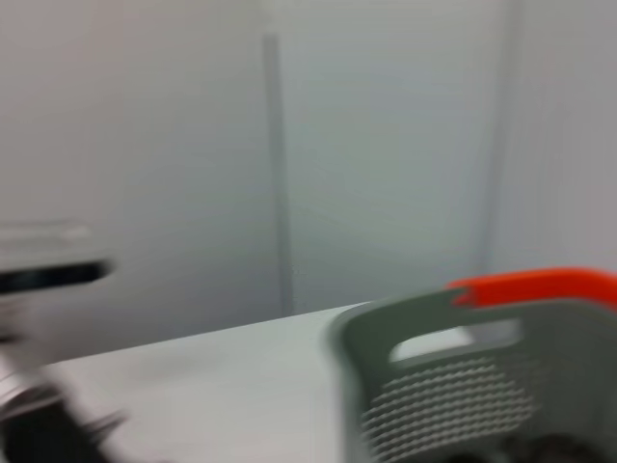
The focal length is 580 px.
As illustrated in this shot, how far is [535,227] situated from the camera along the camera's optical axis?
681 millimetres

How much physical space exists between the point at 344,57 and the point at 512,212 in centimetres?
27.7

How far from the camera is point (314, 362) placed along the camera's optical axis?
650 millimetres

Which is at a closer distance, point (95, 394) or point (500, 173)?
point (95, 394)

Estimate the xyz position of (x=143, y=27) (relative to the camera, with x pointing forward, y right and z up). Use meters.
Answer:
(0.614, -0.178, 0.216)

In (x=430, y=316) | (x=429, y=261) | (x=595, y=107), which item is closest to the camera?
(x=430, y=316)

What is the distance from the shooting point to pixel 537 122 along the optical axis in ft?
2.133

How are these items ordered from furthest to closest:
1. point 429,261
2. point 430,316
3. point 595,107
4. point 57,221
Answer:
point 429,261
point 57,221
point 595,107
point 430,316

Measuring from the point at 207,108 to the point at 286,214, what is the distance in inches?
6.68

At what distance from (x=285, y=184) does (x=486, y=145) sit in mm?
263

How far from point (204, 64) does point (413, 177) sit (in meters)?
0.298

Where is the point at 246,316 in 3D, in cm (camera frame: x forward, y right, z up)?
(81.5, -9.5, -11.4)

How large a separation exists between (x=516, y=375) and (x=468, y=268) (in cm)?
36.8

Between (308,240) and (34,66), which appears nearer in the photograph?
(34,66)

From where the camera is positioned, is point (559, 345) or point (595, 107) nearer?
point (559, 345)

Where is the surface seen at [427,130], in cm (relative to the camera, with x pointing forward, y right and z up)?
(73.7, 14.3, 13.1)

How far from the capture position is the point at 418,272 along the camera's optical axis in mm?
834

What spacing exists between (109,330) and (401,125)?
1.516 feet

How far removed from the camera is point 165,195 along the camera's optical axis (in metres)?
0.707

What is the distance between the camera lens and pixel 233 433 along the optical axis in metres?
0.559

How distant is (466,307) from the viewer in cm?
44.8

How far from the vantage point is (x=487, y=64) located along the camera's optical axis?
0.717 m

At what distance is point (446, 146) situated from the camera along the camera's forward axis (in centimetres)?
75.2
